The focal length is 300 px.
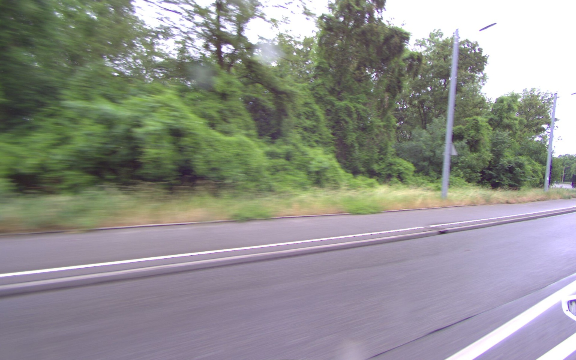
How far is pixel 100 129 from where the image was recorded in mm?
9082

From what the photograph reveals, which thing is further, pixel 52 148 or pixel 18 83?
pixel 18 83

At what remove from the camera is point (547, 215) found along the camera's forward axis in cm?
1370

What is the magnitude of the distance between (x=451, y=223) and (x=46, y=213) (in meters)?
10.9

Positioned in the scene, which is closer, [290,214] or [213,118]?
[290,214]

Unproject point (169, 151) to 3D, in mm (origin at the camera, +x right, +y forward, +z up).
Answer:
(-3461, 8508, 837)

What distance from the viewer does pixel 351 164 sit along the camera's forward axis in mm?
21745

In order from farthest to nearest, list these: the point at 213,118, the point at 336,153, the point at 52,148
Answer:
1. the point at 336,153
2. the point at 213,118
3. the point at 52,148

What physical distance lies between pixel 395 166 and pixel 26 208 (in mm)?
21312

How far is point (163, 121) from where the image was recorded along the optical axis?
8.26 meters

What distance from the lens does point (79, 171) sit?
857cm

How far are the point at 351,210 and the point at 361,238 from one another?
3.61 m

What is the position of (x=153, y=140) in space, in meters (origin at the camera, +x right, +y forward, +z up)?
(-3.68, 7.95, 1.07)

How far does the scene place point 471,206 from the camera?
14.6 metres

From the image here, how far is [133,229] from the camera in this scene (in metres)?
6.63

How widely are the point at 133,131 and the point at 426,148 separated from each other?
23691 mm

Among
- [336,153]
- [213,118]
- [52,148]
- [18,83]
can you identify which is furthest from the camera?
[336,153]

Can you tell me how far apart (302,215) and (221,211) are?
2.54 m

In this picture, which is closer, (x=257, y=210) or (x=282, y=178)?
(x=257, y=210)

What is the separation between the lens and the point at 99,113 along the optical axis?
8.19 metres

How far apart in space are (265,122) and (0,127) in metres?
12.6

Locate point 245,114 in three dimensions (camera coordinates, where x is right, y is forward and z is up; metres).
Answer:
(-2.29, 15.15, 3.35)

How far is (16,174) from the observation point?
28.0 ft
